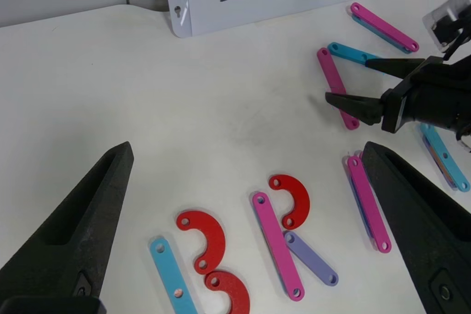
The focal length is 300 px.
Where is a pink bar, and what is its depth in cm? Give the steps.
Position in the image: (270, 225)
Edge pixels: (257, 192), (298, 301)
Size in the image = √((298 − 257)² + (301 − 192)²) = 116 px
Physical size ≈ 13.1 cm
Distance = focal length × physical size ÷ size in the image = 300 × 13.1 ÷ 116 = 33.9 cm
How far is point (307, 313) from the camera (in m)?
0.34
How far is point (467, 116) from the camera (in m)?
0.30
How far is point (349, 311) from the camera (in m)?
0.36
